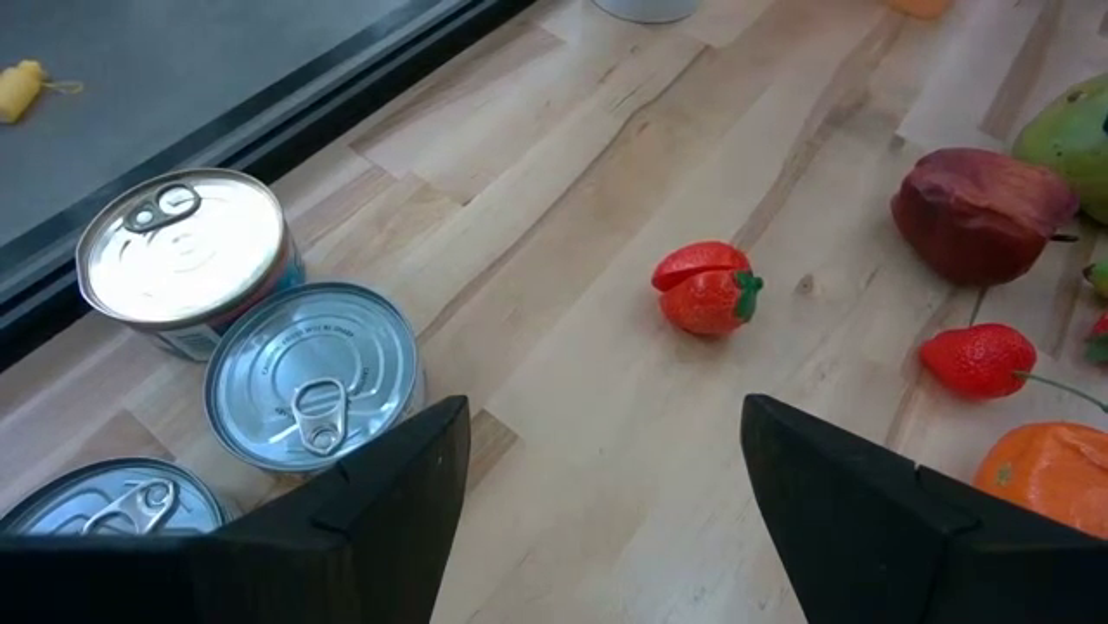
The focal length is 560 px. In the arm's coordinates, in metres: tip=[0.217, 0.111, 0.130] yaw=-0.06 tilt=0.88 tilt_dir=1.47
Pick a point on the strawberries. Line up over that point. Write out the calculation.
Strawberries: pixel (975, 361)
Going straight down, the gripper lands at: (568, 539)
Offset right in the image ~ 0.190 m
Offset up in the image ~ 0.075 m
Image right, in the arm's axes = (cos(yaw), sin(yaw)) = (cos(-0.06), sin(-0.06)) = (0.998, -0.060)
Image up, in the arm's axes = (-sin(yaw), cos(yaw)) = (0.060, 0.998)
Move = offset right * image right + offset up * image up = 0.190 * (0.998, -0.060) + 0.075 * (0.060, 0.998) = (0.194, 0.063) m
Target = tip + move = (0.217, 0.111) + (0.194, 0.063) = (0.411, 0.174) m
Distance to move = sqrt(0.194**2 + 0.063**2) = 0.204 m
Lined up before moving (within 0.02 m)? 0.204 >= 0.02, so no
